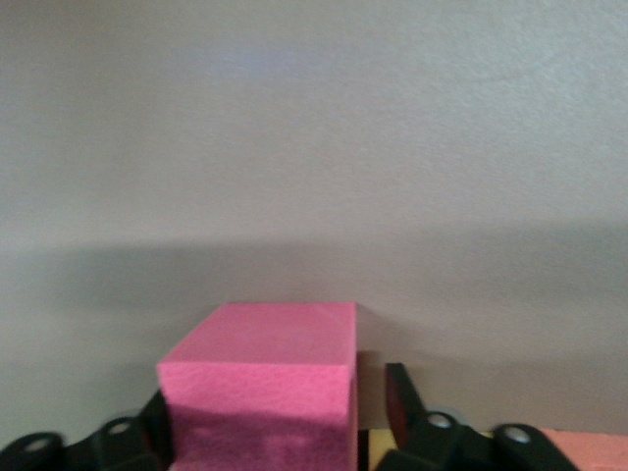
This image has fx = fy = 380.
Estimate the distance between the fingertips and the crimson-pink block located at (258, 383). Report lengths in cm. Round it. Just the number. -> 5
